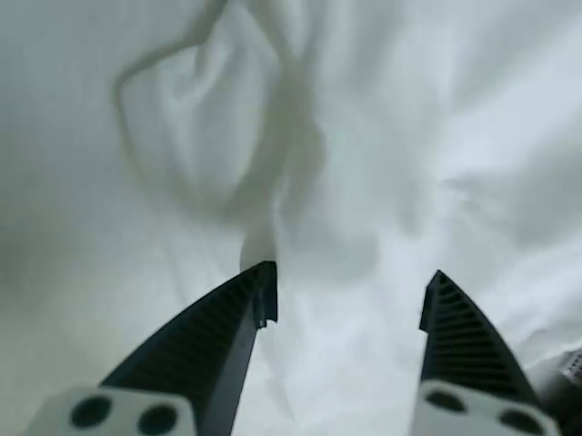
1. Does the point at (346, 367) sit beyond the 9 cm mark from the camera? Return a boolean.
true
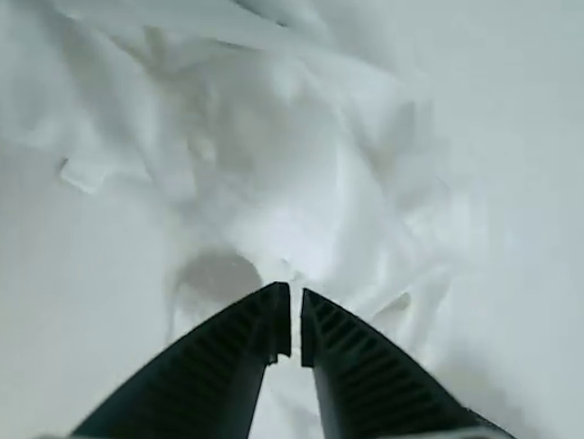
2. Does the point at (404, 342) sit beyond the 36 cm mark from the camera? Return a boolean.
false
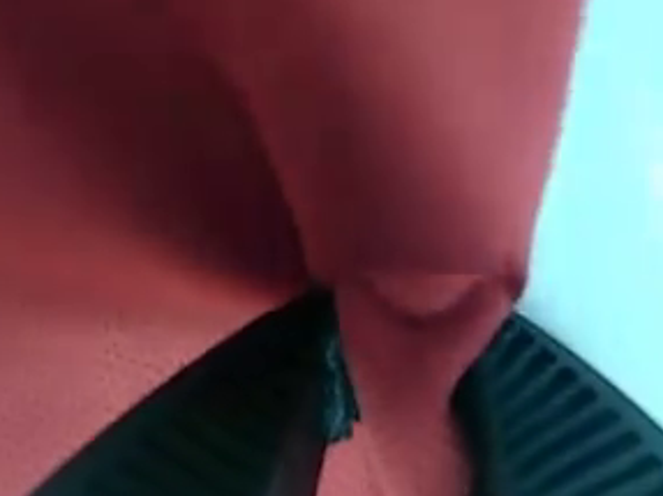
3. Does the point at (539, 268) sit beyond the 10 cm mark from the camera? Return a boolean.
true
